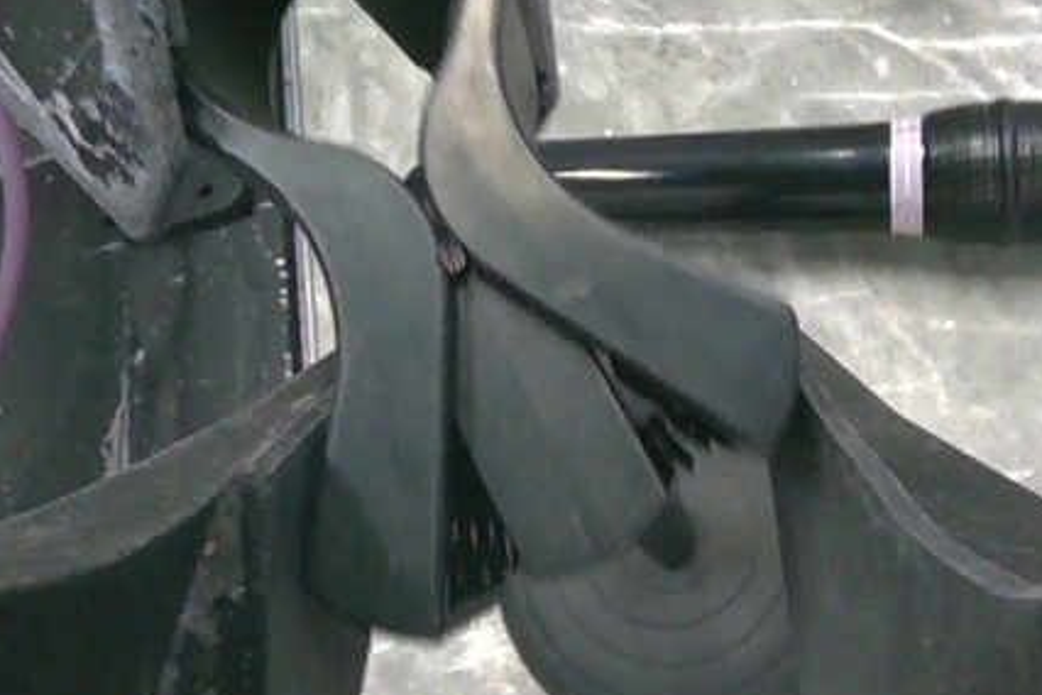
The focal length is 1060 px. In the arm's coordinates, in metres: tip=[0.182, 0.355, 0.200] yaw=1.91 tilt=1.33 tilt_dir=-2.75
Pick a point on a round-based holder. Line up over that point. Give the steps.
Round-based holder: pixel (651, 637)
Spot straight below the gripper: (582, 351)
Offset right in the image ≈ -0.028 m, ignoring height (the point only appears right of the landing spot because of the viewpoint)
Offset up in the image ≈ -0.023 m
Image right, in the arm's axes = (cos(yaw), sin(yaw)) = (cos(1.91), sin(1.91)) = (-0.333, 0.943)
Image up, in the arm's axes = (-sin(yaw), cos(yaw)) = (-0.943, -0.333)
Move = offset right × image right + offset up × image up = -0.028 × (-0.333, 0.943) + (-0.023) × (-0.943, -0.333) = (0.031, -0.019) m
New position = tip + move = (0.182, 0.355) + (0.031, -0.019) = (0.213, 0.336) m
Length of the move = √(0.031² + (-0.019)²) = 0.036 m
Lined up already (within 0.02 m)? 0.036 ≥ 0.02, so no
